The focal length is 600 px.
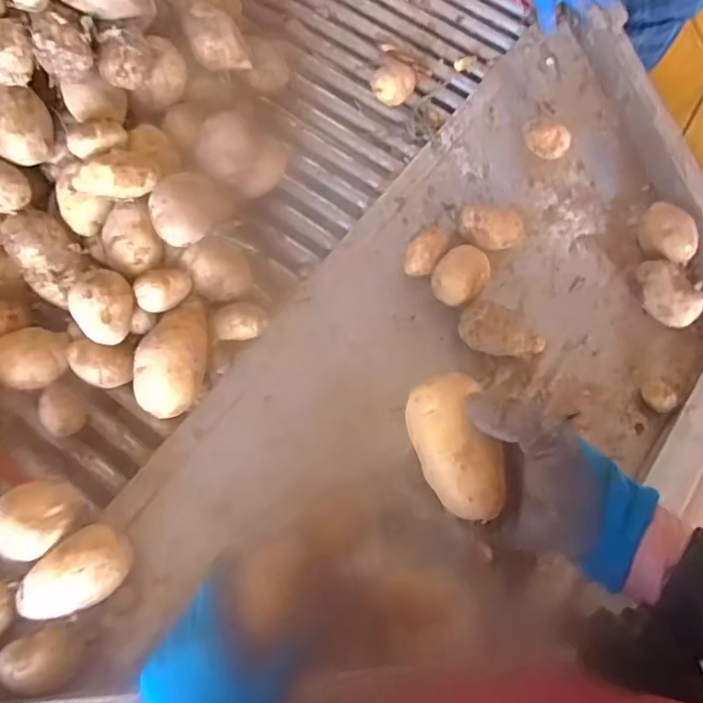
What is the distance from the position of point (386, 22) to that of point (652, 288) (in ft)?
1.529

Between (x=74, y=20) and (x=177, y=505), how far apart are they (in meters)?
0.428

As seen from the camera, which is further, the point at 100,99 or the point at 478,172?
the point at 478,172

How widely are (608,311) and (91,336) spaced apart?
498 mm

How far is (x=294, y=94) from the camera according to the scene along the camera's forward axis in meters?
0.689

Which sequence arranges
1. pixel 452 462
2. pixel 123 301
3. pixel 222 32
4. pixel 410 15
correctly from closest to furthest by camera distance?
pixel 452 462, pixel 123 301, pixel 222 32, pixel 410 15

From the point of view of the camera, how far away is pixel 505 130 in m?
0.680

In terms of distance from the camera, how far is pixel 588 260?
63.4 centimetres

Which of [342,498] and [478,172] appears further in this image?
[478,172]

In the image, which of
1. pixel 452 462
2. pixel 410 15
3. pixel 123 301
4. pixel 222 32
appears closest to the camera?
pixel 452 462

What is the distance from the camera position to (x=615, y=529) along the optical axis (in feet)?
1.201

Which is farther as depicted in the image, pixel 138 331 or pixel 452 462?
pixel 138 331

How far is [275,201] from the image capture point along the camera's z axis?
2.102 feet

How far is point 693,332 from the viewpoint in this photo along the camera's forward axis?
0.605 meters

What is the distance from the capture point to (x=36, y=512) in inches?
18.02

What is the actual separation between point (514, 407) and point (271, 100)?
1.564ft

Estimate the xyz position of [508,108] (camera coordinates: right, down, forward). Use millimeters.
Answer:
(186, -288, 691)

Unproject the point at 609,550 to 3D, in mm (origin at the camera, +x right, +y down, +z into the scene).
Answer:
(157, 121, 368)

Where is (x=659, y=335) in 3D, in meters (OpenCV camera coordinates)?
(0.311, -0.016, 0.599)

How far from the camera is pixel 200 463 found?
53.9cm

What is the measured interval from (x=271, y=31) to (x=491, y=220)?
1.219ft

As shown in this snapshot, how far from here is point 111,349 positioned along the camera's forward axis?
53.3cm

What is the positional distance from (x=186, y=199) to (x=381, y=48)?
360 millimetres
